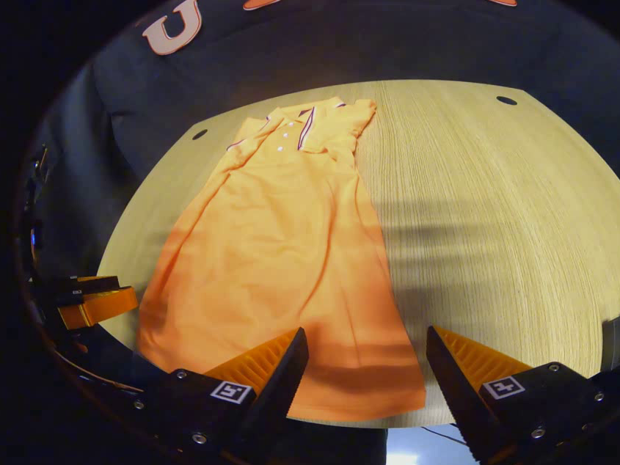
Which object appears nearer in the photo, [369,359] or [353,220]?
[369,359]

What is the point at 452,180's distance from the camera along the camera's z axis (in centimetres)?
23.1

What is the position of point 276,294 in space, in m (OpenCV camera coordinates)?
(-0.034, 0.065, 0.214)

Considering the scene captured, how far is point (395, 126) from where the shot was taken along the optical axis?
326 mm

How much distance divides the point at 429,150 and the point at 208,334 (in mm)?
368

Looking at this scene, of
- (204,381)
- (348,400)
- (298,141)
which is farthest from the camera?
(298,141)

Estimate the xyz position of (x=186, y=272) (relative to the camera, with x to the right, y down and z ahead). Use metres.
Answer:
(-0.160, 0.055, 0.264)

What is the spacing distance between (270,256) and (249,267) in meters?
0.026

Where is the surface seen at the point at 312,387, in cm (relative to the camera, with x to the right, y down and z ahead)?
(-0.6, 14.3, 15.4)

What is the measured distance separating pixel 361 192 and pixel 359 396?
0.232 metres

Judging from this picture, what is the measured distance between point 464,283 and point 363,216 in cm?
12.5

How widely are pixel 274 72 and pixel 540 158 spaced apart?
2.191ft

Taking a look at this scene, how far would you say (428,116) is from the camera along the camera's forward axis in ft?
1.065

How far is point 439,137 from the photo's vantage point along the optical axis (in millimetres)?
282

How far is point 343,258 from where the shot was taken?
0.214 metres

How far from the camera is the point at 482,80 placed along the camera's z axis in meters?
0.380

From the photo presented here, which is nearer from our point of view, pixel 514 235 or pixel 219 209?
pixel 514 235

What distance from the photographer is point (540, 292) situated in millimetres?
127

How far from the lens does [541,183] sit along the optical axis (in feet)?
0.595

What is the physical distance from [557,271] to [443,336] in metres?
0.160

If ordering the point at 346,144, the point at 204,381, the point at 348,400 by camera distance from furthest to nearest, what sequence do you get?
the point at 346,144
the point at 348,400
the point at 204,381

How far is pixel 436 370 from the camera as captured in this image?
100 mm

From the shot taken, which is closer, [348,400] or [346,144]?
[348,400]
